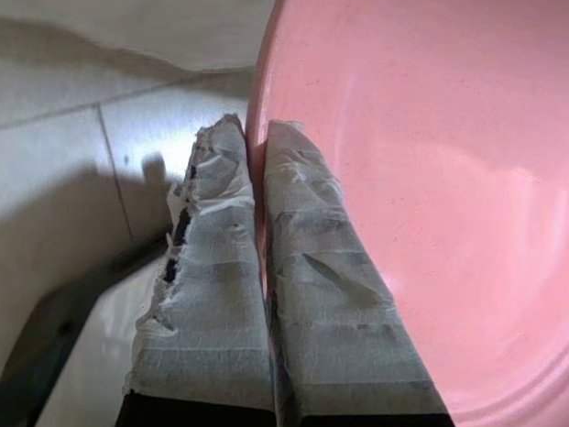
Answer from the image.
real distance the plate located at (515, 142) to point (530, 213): 2.6 centimeters
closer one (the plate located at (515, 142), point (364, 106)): point (364, 106)
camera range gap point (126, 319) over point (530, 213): 24.3 centimeters
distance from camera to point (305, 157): 12.2 centimeters
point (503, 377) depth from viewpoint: 21.2 centimeters
